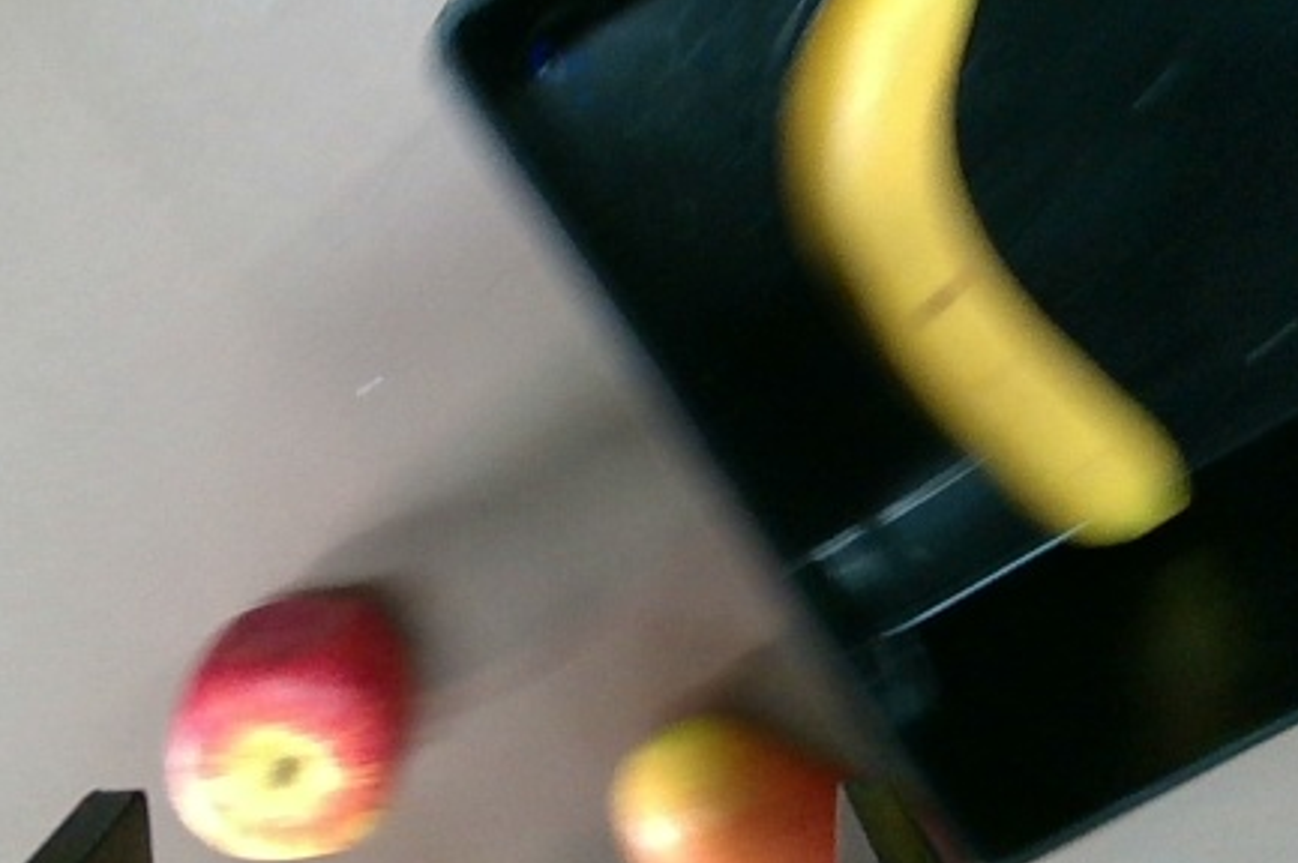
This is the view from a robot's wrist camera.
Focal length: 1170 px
Query: How wide does the hand have to open to take the apple at pixel x=292, y=726?
1) 3.5 centimeters 2) 1.8 centimeters 3) 6.7 centimeters
Result: 3
Query: What is the distance between the oblong red-yellow mango at pixel x=732, y=846 and the apple at pixel x=292, y=726, measured point to point?
1) 3.1 centimeters 2) 1.5 centimeters 3) 6.4 centimeters 4) 13.2 centimeters
Result: 4
Query: What is the distance between the camera and the oblong red-yellow mango at pixel x=732, y=846?
1) 33.8 centimeters 2) 16.4 centimeters
Result: 1
Query: How much distance separates the camera from the apple at pixel x=292, y=726?
1) 31.2 centimeters 2) 66.0 centimeters 3) 139.6 centimeters 4) 295.4 centimeters
Result: 1
